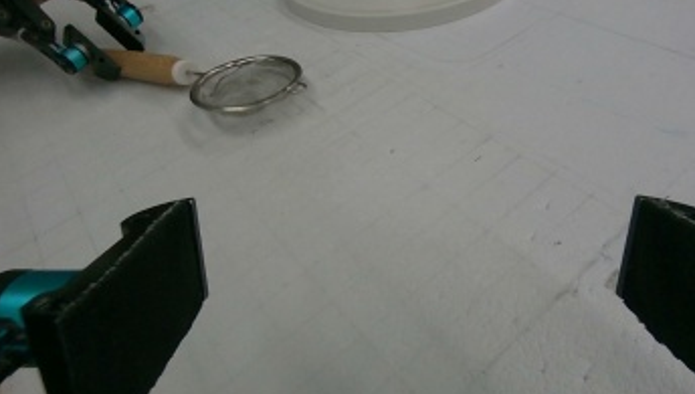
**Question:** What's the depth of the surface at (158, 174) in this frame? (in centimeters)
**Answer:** approx. 25.0 cm

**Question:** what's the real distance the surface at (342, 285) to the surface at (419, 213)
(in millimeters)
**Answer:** approx. 50 mm

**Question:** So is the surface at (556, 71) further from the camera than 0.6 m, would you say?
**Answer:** no

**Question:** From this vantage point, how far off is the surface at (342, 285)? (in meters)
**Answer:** approx. 0.183 m

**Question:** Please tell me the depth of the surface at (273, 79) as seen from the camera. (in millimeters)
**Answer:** approx. 298 mm

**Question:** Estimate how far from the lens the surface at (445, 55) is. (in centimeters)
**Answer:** approx. 28.6 cm

